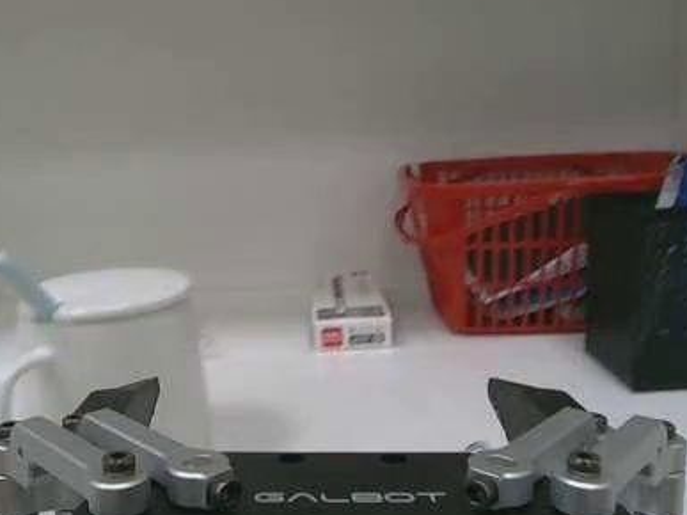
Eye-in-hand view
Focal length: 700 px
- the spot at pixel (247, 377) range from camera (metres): 0.467
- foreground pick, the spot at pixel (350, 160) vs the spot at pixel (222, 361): spot at pixel (222, 361)
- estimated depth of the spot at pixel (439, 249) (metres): 0.508
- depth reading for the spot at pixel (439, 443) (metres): 0.370
